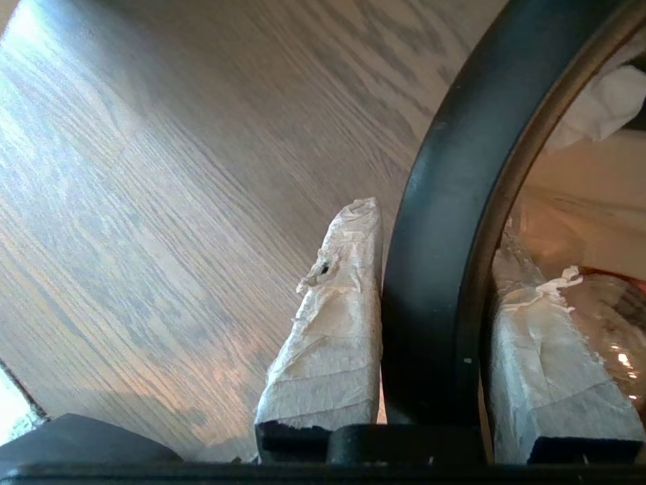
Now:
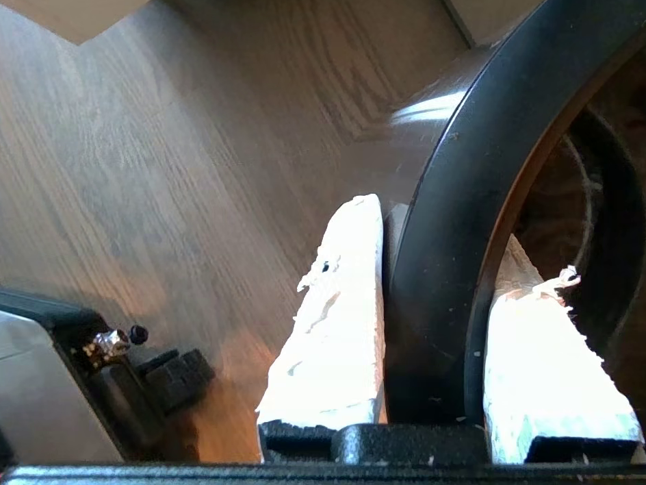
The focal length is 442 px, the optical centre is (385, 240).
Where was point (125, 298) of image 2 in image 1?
[164, 392]
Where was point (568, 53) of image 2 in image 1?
moved
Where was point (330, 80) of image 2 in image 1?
[329, 27]
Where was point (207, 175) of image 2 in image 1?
[207, 216]
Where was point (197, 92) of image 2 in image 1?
[159, 106]
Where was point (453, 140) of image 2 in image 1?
moved
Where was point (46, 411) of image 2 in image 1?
out of view
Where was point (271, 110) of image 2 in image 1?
[260, 101]
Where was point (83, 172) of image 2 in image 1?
[69, 252]
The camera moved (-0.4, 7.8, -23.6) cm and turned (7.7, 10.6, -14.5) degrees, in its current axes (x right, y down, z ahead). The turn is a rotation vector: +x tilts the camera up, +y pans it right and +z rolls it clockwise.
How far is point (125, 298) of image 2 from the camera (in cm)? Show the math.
Same point in image 1: (164, 392)
Lens distortion: small
With the camera's turn undone = (164, 392) rotated by (-7.7, -10.6, 14.5) degrees = (-13, 402)
Disparity in x = -13 − 125 = -138 px
Pixels from centre = -13 − 385 = -398 px
Depth = (focal length × move right − pixels from centre × move ahead) ÷ disparity = (442 × (-0.4) − (-398) × (-23.6)) ÷ (-138) = (-176.8 − 9392.8) ÷ (-138) = -9569.6 ÷ (-138) = 69.3 cm
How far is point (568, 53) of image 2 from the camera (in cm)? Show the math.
Same point in image 1: it moved, so can't triangulate
Depth by eye ≈ 9.3 cm
